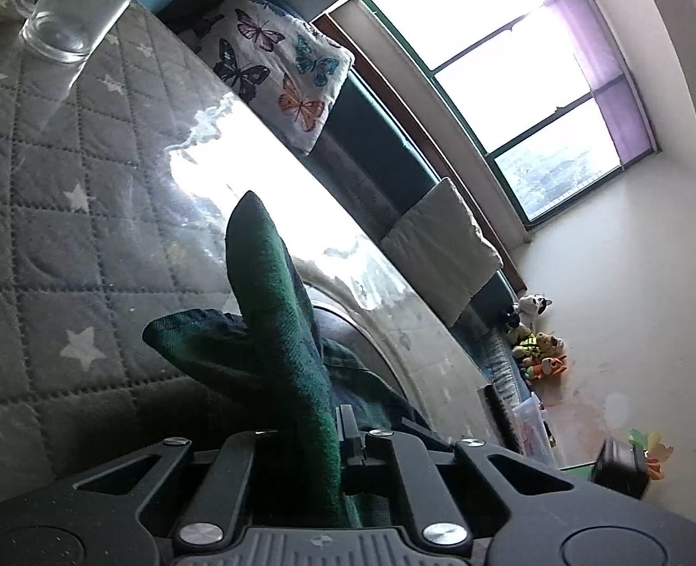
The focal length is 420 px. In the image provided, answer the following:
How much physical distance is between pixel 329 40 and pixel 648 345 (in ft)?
6.97

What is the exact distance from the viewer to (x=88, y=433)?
0.15m

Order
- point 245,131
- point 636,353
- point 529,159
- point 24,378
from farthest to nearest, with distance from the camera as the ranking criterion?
1. point 529,159
2. point 636,353
3. point 245,131
4. point 24,378

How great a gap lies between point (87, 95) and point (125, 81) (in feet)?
0.22

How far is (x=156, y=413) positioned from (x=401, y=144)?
188.0 centimetres

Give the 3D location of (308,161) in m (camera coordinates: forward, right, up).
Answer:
(1.689, -0.160, 0.504)

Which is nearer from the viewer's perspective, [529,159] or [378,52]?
[378,52]

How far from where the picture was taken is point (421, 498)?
0.07m

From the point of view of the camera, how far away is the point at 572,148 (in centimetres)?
268.9

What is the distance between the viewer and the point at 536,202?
2968 mm

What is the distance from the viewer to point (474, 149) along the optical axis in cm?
264.2

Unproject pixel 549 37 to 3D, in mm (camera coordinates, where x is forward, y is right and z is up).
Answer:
(2239, 1375, 1676)

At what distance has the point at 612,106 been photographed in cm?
242.1

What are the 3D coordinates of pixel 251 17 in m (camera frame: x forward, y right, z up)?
(1.340, -0.351, 1.028)

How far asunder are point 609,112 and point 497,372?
2.11 meters

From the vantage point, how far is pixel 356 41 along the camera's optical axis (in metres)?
2.25

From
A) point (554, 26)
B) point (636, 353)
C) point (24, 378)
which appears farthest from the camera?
point (554, 26)

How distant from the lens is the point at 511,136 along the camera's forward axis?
2.70m

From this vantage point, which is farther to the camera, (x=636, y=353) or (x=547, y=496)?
(x=636, y=353)

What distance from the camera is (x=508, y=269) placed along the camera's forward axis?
268.9 cm

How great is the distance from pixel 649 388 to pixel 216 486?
2.20m

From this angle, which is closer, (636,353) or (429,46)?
(636,353)

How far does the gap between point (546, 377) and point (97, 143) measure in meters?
2.37
